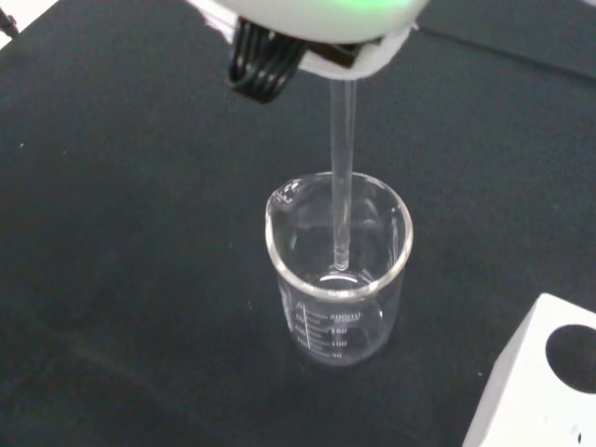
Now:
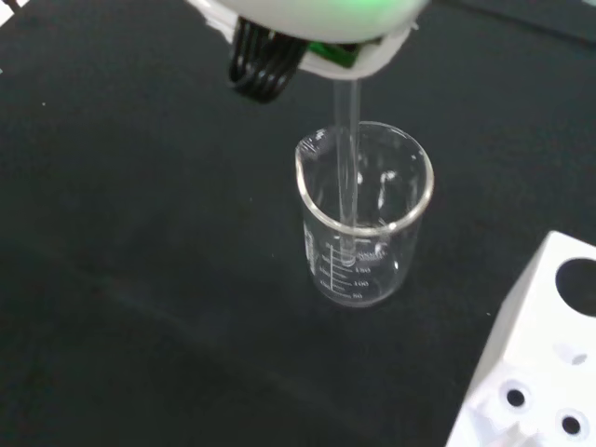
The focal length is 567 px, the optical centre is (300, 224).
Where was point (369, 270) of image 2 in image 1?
[346, 331]
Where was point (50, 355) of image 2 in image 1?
[10, 415]
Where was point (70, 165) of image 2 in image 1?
[44, 208]
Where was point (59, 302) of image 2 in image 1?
[22, 357]
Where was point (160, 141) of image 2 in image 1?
[138, 182]
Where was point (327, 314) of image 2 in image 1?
[306, 373]
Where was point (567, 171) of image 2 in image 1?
[566, 217]
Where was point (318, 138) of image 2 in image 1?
[293, 187]
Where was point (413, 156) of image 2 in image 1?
[393, 209]
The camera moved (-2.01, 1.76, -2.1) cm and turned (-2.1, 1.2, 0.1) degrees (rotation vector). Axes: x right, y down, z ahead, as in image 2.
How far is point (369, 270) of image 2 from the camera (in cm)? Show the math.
In image 1: (346, 331)
Lens distortion: small
Corrected for the turn = (346, 331) rotated by (2.1, -1.2, -0.1) degrees = (334, 309)
Parallax in y = 309 − 270 = 39 px
Pixels from centre = 309 − 224 = 85 px
Depth = (focal length × move down − pixels from centre × move ahead) ÷ parallax = (567 × 1.76 − 85 × (-2.1)) ÷ 39 = (997.92 − (-178.5)) ÷ 39 = 1176.42 ÷ 39 = 30.2 cm
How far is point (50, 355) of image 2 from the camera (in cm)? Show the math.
In image 1: (10, 415)
Lens distortion: small
Corrected for the turn = (10, 415) rotated by (2.1, -1.2, -0.1) degrees = (-1, 395)
Parallax in x = -1 − 50 = -51 px
Pixels from centre = -1 − 300 = -301 px
Depth = (focal length × move right − pixels from centre × move ahead) ÷ parallax = (567 × (-2.01) − (-301) × (-2.1)) ÷ (-51) = (-1139.67 − 632.1) ÷ (-51) = -1771.77 ÷ (-51) = 34.7 cm
